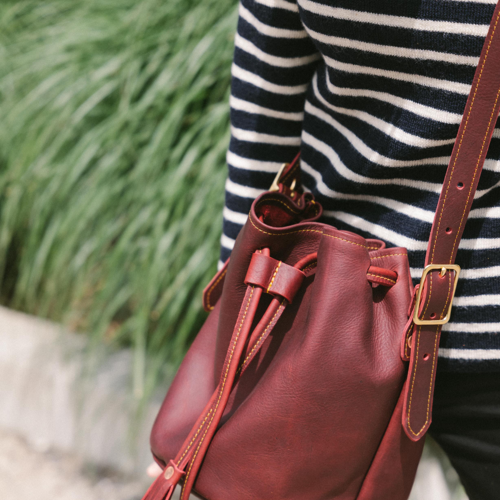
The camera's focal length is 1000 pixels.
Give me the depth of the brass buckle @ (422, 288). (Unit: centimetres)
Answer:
Depth: 73.4 cm.
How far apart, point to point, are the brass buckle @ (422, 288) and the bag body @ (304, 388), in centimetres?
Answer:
Roughly 11.5 cm in a straight line.
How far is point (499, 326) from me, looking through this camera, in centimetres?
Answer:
Its depth is about 76.6 cm.
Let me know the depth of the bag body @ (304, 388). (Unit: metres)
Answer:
Estimated at 0.756 m.
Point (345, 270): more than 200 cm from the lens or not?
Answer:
no
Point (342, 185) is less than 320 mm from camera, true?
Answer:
no
